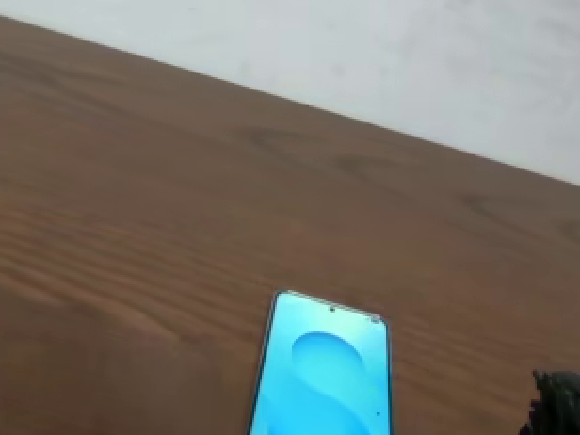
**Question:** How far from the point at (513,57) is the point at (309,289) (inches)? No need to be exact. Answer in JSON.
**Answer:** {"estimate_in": 13}

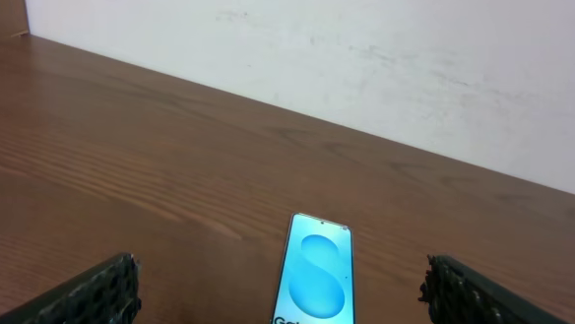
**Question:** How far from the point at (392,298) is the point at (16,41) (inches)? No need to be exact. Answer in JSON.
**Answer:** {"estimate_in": 28}

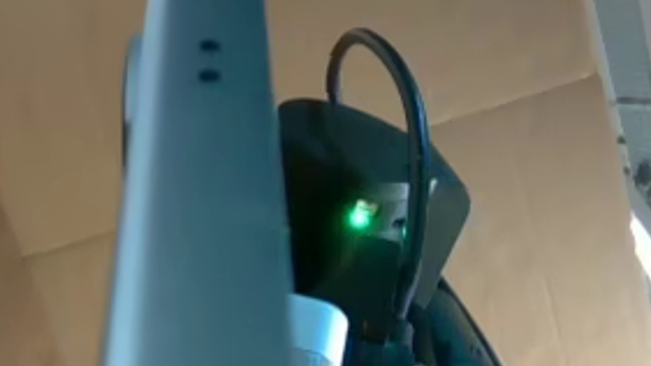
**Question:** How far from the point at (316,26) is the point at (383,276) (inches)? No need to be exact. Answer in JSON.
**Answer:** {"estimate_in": 29}

